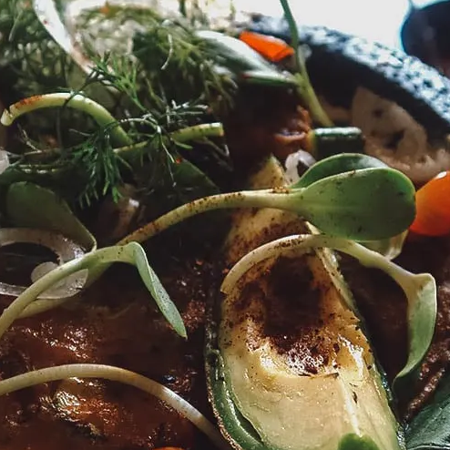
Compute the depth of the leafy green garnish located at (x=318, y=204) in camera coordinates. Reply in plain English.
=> It's about 281 millimetres away.
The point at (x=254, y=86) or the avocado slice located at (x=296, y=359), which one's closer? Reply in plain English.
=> That would be the avocado slice located at (x=296, y=359).
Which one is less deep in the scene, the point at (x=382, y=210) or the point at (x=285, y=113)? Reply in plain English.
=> The point at (x=382, y=210).
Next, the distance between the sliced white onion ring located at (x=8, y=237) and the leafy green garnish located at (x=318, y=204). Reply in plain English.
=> Roughly 84 millimetres.
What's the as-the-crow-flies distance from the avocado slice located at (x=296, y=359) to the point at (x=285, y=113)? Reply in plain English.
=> Best guess: 88 millimetres.
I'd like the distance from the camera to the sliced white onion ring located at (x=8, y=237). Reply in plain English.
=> 312 millimetres, roughly.
